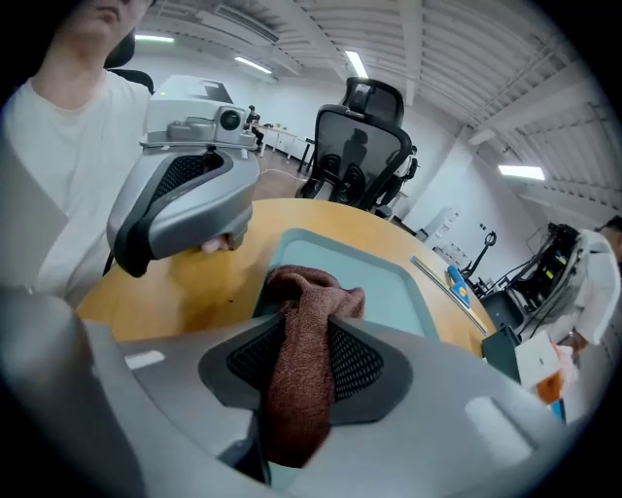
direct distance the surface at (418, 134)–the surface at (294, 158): 3374mm
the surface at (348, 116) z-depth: 520mm
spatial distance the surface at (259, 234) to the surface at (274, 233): 22mm
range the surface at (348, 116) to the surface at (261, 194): 1661mm
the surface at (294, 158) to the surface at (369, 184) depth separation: 3339mm
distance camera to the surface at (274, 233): 206mm
